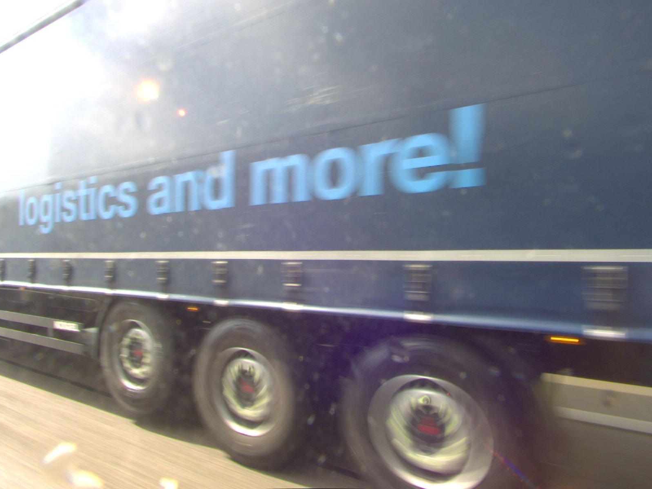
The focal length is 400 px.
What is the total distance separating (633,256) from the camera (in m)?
1.61

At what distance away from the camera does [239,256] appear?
2.64 m

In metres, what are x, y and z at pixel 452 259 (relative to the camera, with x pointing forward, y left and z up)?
(1.94, -0.60, -0.07)

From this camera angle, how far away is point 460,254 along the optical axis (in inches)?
76.1

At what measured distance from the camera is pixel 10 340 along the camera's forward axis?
5.47 m

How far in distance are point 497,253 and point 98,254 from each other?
3336 mm

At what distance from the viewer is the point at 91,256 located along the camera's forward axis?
3.64 m

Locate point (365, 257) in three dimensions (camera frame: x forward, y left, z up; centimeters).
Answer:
(217, -21, -7)

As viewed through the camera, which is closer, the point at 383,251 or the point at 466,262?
the point at 466,262

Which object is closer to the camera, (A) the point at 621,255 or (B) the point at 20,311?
(A) the point at 621,255

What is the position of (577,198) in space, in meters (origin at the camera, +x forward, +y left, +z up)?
(1.74, -1.07, 0.19)

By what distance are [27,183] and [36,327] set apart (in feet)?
5.28

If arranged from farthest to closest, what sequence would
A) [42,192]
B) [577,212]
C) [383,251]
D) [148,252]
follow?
1. [42,192]
2. [148,252]
3. [383,251]
4. [577,212]

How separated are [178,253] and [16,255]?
2832 mm

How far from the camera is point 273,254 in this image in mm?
2476

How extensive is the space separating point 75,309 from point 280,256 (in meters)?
3.93

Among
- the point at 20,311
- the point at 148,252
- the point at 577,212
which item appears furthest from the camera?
the point at 20,311

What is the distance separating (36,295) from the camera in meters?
5.35

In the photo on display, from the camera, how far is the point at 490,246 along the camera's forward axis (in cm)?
175

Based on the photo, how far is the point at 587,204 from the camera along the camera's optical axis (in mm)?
1773

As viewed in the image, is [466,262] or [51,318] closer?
[466,262]

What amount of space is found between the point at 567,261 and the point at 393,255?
76 centimetres

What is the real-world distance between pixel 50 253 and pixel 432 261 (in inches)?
157
